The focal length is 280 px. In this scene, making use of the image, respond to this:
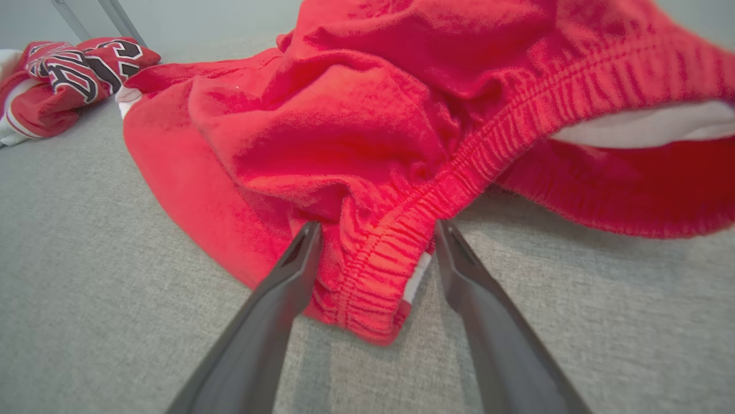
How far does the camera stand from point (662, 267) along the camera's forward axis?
103 millimetres

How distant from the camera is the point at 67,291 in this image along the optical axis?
0.480ft

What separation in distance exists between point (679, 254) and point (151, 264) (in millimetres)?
236

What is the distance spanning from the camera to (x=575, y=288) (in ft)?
0.340

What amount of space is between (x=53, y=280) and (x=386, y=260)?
19.5cm

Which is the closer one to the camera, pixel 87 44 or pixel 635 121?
pixel 635 121

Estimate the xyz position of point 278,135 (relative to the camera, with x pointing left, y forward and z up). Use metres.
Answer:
(0.031, 0.099, 0.025)

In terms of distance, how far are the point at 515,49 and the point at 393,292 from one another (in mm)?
90

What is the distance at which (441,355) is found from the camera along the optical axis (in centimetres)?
9.8

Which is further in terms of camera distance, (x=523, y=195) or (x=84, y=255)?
(x=84, y=255)

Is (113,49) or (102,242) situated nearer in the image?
(102,242)

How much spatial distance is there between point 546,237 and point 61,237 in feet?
0.899

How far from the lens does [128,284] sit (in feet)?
0.460

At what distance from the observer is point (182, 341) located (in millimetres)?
118

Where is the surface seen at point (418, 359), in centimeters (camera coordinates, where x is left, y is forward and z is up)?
(-1.8, 9.9, -5.4)

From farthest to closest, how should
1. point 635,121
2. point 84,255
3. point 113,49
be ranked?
1. point 113,49
2. point 84,255
3. point 635,121

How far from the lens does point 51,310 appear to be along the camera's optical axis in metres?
0.142

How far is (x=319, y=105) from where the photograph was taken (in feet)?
0.318

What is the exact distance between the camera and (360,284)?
94 mm

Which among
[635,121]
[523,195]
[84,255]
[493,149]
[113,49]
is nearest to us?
[635,121]

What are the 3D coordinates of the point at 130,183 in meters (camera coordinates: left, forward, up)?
(0.160, 0.187, 0.015)

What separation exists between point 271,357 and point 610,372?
0.104m

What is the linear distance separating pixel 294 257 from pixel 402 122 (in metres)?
0.059
